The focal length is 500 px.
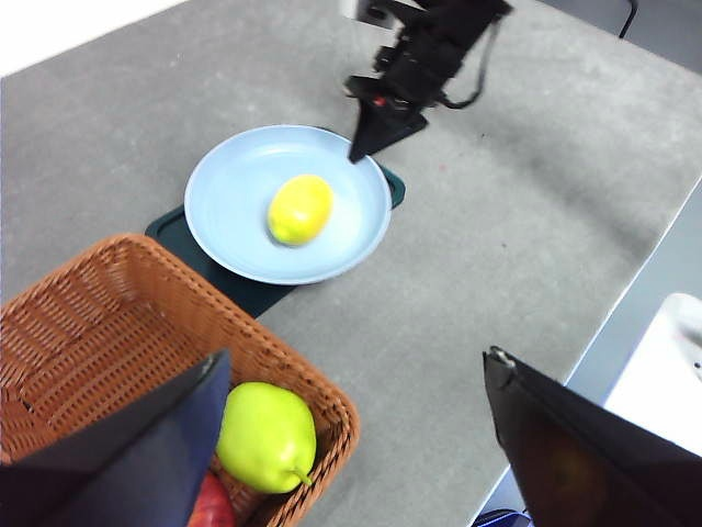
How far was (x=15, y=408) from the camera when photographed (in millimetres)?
402

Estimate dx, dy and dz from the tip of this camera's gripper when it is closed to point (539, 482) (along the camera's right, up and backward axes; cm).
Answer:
(3.7, -1.8, 3.0)

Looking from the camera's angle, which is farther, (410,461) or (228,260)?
(228,260)

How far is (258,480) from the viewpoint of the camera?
341mm

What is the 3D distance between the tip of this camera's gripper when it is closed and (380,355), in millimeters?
351

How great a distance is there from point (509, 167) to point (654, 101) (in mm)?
295

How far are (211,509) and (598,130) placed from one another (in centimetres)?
67.1

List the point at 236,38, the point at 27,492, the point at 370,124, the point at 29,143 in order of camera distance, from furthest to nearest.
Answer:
the point at 236,38, the point at 29,143, the point at 370,124, the point at 27,492

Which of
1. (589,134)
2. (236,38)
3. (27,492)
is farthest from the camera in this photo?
(236,38)

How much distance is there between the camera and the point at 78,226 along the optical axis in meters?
0.540

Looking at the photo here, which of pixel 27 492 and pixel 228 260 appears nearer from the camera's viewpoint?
pixel 27 492

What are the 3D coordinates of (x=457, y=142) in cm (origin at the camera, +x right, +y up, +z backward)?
(13.2, 16.4, -66.7)

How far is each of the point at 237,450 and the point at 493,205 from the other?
40.9 cm

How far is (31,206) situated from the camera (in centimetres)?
55.1

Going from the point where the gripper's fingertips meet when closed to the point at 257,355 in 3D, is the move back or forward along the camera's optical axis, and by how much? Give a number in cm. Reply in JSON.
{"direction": "forward", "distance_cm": 28.2}

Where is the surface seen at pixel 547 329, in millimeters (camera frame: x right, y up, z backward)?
(191, -67, -507)

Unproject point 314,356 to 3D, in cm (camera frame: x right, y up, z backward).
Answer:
(-4.3, -8.7, -47.2)

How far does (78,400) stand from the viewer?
423 mm

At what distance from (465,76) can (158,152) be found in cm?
45.4

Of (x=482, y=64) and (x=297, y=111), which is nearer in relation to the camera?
(x=297, y=111)

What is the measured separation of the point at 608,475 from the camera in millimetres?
80

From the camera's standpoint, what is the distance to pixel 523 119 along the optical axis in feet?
2.317

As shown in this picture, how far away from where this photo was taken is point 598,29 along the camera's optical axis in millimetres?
867

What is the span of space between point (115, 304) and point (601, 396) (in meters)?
0.468

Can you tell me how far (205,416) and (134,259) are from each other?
1.299ft

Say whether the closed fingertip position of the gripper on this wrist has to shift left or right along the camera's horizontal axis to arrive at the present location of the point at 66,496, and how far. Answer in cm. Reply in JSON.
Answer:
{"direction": "left", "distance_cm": 4.0}

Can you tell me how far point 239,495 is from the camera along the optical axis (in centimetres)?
38.1
